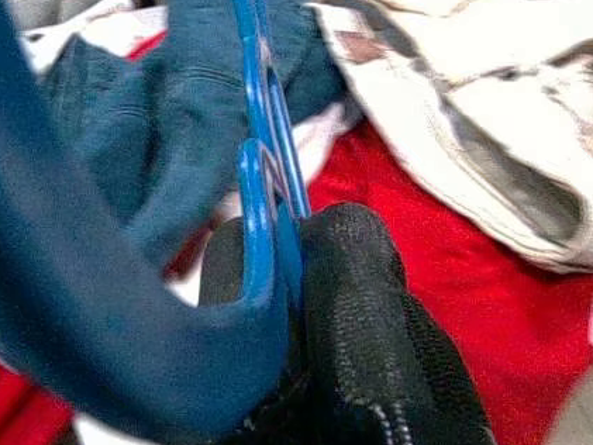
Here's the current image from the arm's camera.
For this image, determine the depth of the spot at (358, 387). 0.058 m
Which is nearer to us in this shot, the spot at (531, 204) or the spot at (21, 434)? the spot at (21, 434)
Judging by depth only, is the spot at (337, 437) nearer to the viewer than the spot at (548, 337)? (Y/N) Y
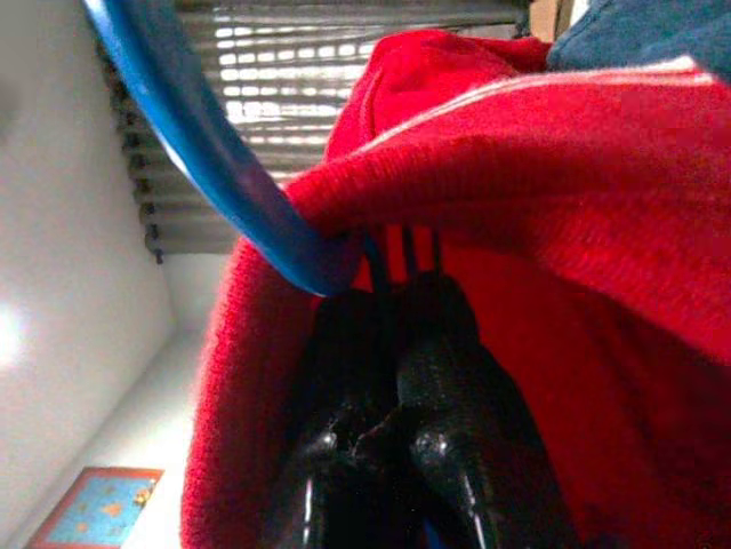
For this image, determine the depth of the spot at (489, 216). 0.065 m
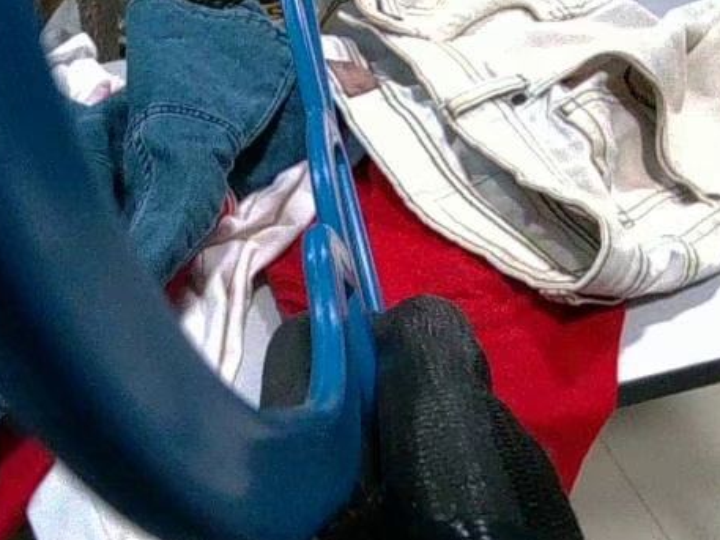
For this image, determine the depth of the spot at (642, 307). 0.293 m
